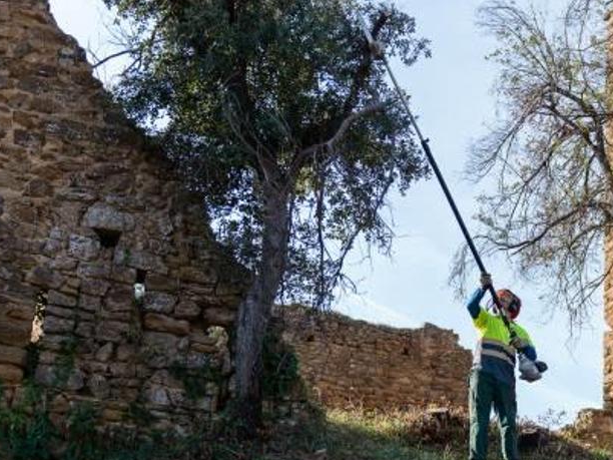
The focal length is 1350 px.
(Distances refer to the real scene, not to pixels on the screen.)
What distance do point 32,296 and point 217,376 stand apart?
67.0 inches

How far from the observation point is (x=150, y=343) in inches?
459

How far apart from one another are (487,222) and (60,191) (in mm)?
5210

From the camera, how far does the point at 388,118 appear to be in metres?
12.5

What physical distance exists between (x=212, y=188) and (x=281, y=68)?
1282 mm

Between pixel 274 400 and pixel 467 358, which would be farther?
pixel 467 358

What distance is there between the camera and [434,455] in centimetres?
1196

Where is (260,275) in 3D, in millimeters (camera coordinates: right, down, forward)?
(-390, 386, 11620)

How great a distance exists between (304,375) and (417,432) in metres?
4.05

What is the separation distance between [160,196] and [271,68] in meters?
1.56

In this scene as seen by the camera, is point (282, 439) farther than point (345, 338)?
No

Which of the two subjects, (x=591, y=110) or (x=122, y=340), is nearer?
(x=122, y=340)

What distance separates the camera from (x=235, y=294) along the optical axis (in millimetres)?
11933

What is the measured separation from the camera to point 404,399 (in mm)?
17792

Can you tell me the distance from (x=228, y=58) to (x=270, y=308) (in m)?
2.31

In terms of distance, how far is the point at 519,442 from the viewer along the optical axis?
13333 mm

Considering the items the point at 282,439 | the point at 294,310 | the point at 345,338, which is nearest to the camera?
the point at 282,439

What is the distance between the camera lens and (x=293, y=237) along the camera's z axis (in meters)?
11.8

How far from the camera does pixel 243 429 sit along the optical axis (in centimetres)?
1120

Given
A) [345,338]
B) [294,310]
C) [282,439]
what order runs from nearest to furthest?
1. [282,439]
2. [294,310]
3. [345,338]

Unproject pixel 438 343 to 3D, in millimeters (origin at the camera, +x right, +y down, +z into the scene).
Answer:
(1794, 1542, 18401)

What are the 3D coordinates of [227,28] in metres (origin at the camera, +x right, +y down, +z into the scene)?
(-0.70, -1.80, 12.16)

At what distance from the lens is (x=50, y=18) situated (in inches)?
485
